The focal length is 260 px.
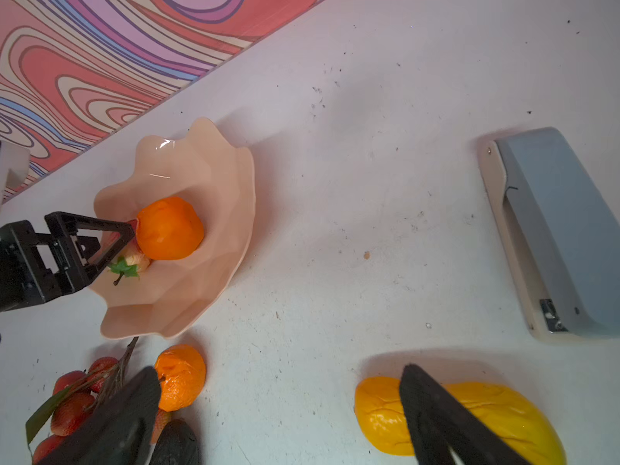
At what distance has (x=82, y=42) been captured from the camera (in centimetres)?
37.5

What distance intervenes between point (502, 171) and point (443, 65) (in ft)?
0.506

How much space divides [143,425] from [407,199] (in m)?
0.267

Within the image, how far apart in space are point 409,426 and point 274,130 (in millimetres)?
336

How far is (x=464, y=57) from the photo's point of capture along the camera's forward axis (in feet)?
1.027

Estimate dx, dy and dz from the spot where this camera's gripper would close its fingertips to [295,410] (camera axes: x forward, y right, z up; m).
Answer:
(0.152, -0.002, -0.107)

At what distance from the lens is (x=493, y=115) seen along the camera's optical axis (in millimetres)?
284

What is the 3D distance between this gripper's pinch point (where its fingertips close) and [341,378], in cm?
17.4

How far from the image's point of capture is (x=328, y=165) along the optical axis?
31.7cm

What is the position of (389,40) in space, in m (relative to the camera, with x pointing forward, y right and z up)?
(0.349, 0.099, 0.230)

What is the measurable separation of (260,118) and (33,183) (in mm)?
626

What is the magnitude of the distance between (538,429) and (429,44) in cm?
35.5

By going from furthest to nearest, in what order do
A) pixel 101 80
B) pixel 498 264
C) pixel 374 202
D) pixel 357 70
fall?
pixel 101 80 → pixel 357 70 → pixel 374 202 → pixel 498 264

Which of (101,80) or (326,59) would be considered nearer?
(326,59)

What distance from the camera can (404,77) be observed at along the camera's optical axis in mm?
326

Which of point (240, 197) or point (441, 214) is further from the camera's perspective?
point (240, 197)

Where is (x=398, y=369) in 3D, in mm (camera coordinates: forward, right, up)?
(237, 74, -111)

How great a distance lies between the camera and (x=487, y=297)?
0.781ft

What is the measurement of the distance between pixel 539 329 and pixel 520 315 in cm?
1.6

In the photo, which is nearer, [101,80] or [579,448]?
[579,448]

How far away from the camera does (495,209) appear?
0.250 m

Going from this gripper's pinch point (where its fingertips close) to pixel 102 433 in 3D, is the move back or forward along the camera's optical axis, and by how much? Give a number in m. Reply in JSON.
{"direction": "back", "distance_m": 0.035}

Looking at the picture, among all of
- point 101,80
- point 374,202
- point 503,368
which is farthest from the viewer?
point 101,80

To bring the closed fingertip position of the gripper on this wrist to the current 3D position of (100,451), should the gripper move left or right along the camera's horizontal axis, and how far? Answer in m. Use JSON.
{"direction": "left", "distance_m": 0.038}

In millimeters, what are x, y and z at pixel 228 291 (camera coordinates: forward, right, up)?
(301, -100, -66)

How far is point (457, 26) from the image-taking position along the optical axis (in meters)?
0.328

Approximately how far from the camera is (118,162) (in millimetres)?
440
